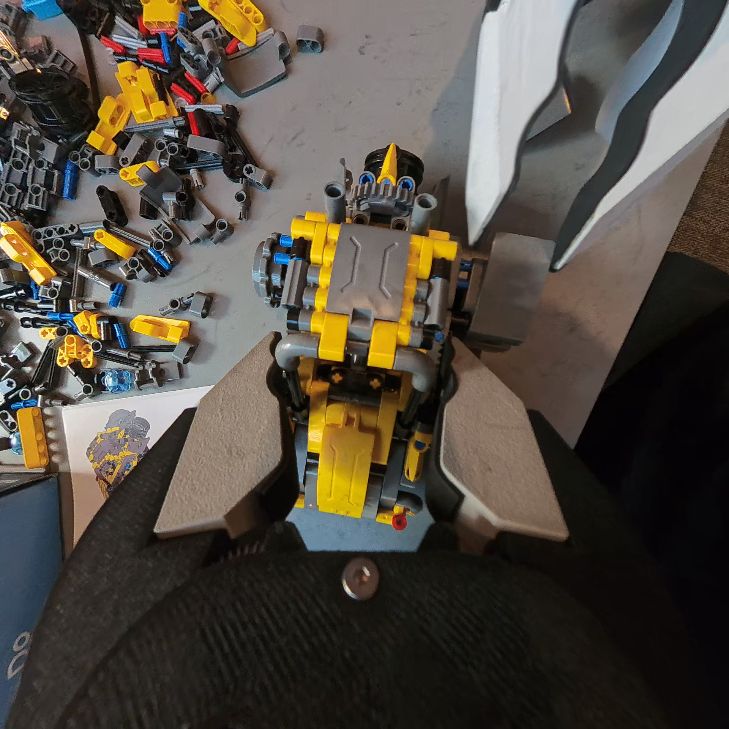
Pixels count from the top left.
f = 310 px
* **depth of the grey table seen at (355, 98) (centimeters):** 19
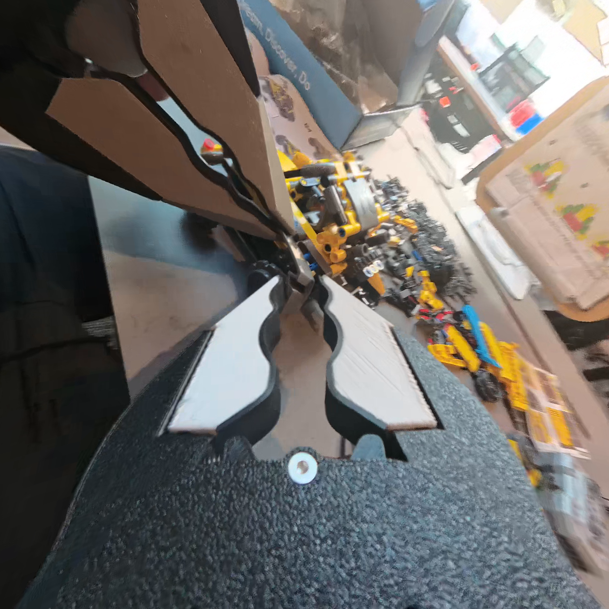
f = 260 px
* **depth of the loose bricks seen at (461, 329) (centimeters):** 33
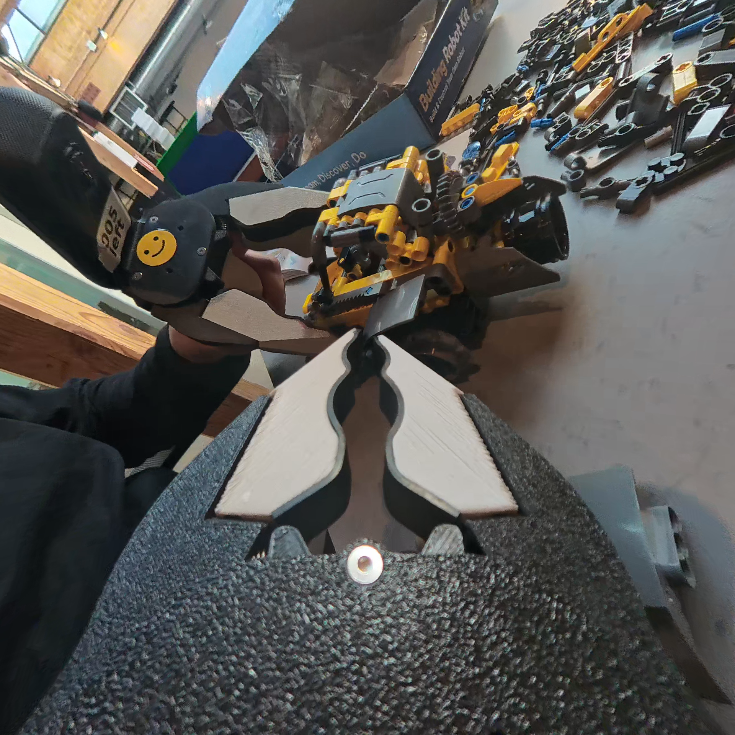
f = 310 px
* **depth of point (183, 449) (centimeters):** 46
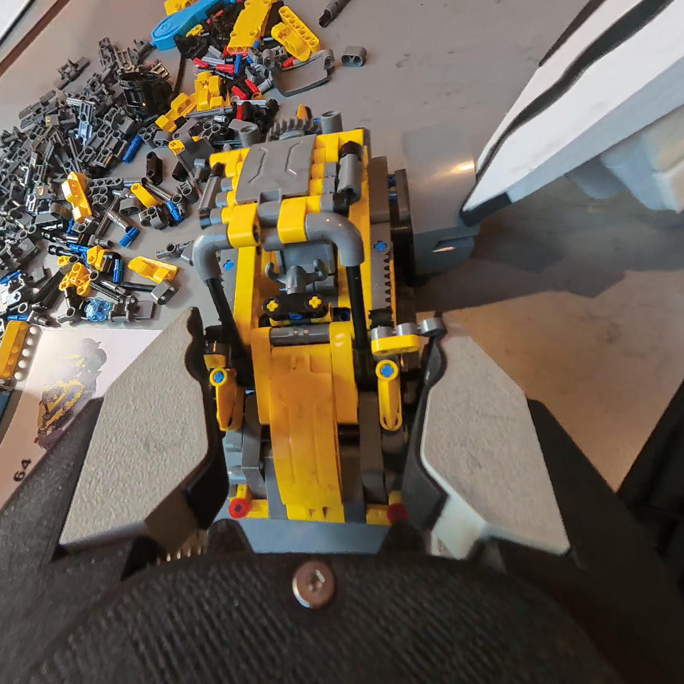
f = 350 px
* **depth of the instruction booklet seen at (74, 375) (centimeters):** 21
